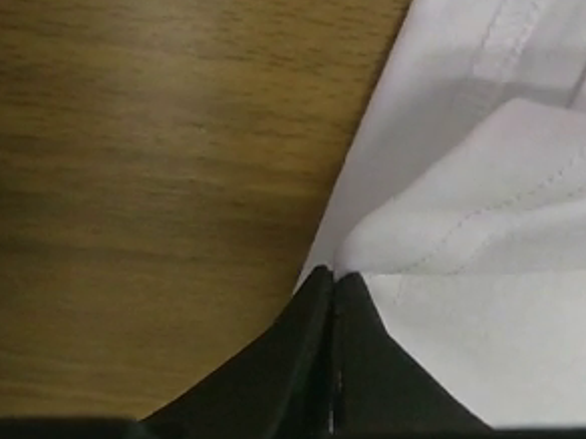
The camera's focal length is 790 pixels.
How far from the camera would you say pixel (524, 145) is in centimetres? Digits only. 14.2
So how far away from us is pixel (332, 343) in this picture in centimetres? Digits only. 10.9
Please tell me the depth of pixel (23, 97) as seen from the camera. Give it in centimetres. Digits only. 14.4
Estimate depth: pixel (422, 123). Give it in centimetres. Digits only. 14.1
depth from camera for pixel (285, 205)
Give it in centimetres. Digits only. 15.3
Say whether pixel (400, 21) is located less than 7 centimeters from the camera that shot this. No.
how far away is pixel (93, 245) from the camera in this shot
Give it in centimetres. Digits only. 16.0
